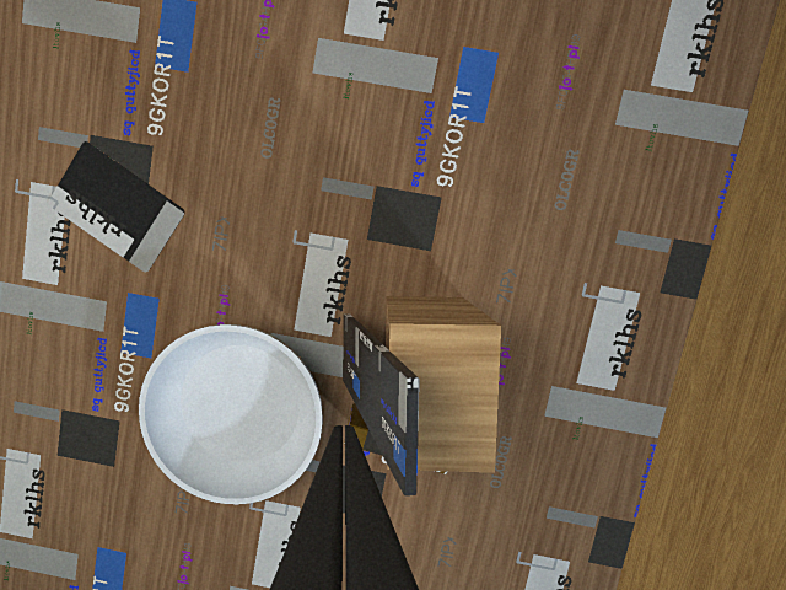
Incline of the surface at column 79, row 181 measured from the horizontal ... 0°
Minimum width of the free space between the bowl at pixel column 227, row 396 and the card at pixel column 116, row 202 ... 0.06 metres
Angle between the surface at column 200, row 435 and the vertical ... 88°
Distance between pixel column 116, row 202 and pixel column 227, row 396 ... 0.16 metres
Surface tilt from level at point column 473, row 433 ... 0°
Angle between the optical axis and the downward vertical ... 7°
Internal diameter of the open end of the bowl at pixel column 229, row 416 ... 0.12 metres
